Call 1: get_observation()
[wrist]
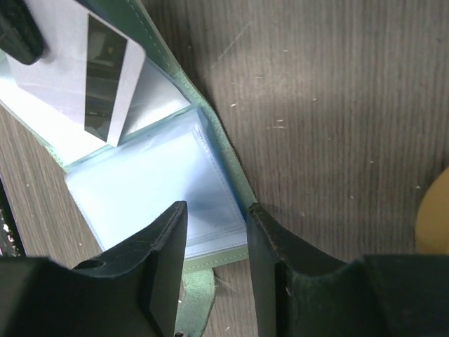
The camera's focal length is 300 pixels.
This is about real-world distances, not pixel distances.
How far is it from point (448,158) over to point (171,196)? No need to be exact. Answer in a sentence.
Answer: A string stretched from point (448,158) to point (171,196) would measure 12 centimeters.
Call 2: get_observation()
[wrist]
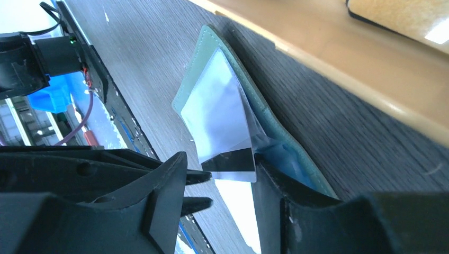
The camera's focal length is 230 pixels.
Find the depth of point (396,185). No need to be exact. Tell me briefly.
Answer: The range from the camera to point (396,185) is 9 centimeters.
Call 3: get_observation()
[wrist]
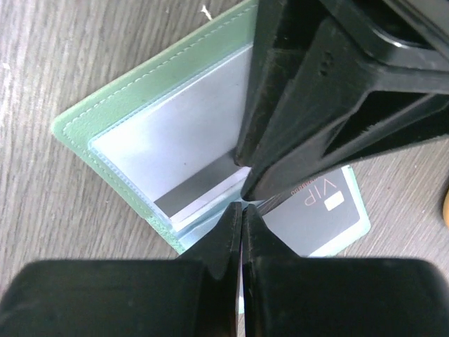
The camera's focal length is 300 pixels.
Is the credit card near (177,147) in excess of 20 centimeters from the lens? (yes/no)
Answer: No.
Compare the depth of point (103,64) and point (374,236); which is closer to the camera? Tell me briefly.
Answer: Depth-wise, of point (103,64) and point (374,236), the nearer is point (103,64).
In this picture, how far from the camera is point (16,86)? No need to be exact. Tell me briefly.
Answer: Along the camera's viewing axis, point (16,86) is 11 centimeters out.
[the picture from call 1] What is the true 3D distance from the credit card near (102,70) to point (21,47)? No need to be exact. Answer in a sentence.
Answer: A straight line from the credit card near (102,70) to point (21,47) would be 3 centimeters long.
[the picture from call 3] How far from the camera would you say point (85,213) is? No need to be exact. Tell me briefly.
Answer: Measured from the camera, point (85,213) is 14 centimeters away.
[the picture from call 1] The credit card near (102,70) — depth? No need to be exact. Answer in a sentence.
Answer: The range from the camera to the credit card near (102,70) is 10 centimeters.
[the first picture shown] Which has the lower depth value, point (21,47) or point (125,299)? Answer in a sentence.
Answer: Of point (21,47) and point (125,299), the one in front from the camera's view is point (125,299).
